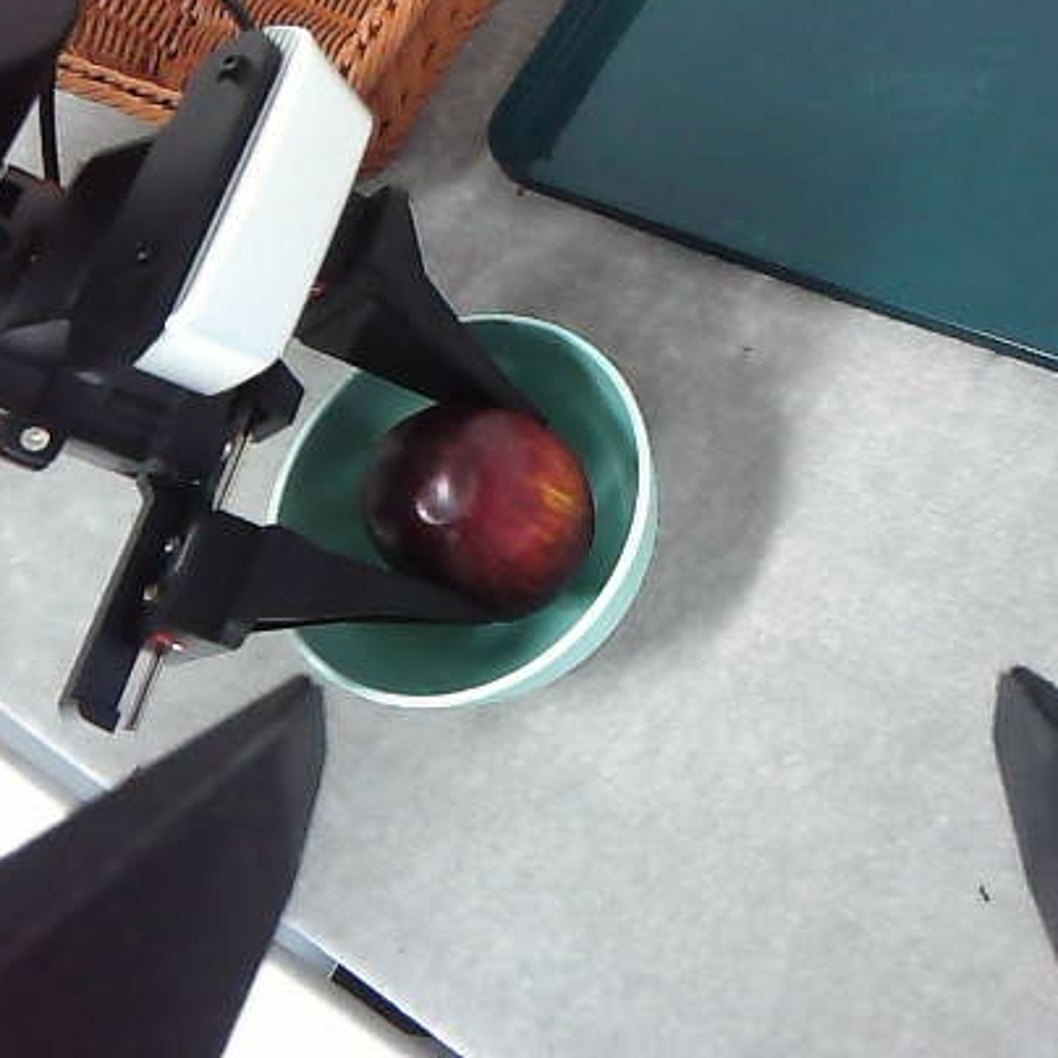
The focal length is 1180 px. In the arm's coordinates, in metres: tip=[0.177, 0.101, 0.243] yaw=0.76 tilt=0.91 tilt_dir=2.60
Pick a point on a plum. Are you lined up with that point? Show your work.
Plum: at (485, 504)
Where the gripper would land if it went straight down: (928, 930)
Offset right in the picture ≈ -0.097 m
Offset up in the picture ≈ 0.099 m
Picture right, in the arm's axes = (cos(yaw), sin(yaw)) = (cos(0.76), sin(0.76)) = (0.725, 0.689)
Picture up, in the arm's axes = (-sin(yaw), cos(yaw)) = (-0.689, 0.725)
Move = offset right × picture right + offset up × picture up = -0.097 × (0.725, 0.689) + 0.099 × (-0.689, 0.725) = (-0.139, 0.005) m
Goal = tip + move = (0.177, 0.101) + (-0.139, 0.005) = (0.038, 0.106) m
Distance to move = √((-0.139)² + 0.005²) = 0.139 m
Lined up (within 0.02 m)? 0.139 ≥ 0.02, so no
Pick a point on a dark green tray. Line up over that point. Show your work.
Dark green tray: at (954, 116)
Where the gripper would land if it went straight down: (928, 930)
Offset right in the picture ≈ 0.036 m
Offset up in the picture ≈ 0.256 m
Picture right, in the arm's axes = (cos(yaw), sin(yaw)) = (cos(0.76), sin(0.76)) = (0.725, 0.689)
Picture up, in the arm's axes = (-sin(yaw), cos(yaw)) = (-0.689, 0.725)
Move = offset right × picture right + offset up × picture up = 0.036 × (0.725, 0.689) + 0.256 × (-0.689, 0.725) = (-0.150, 0.210) m
Goal = tip + move = (0.177, 0.101) + (-0.150, 0.210) = (0.027, 0.311) m
Distance to move = √((-0.150)² + 0.210²) = 0.258 m
Already lined up (within 0.02 m)? 0.258 ≥ 0.02, so no
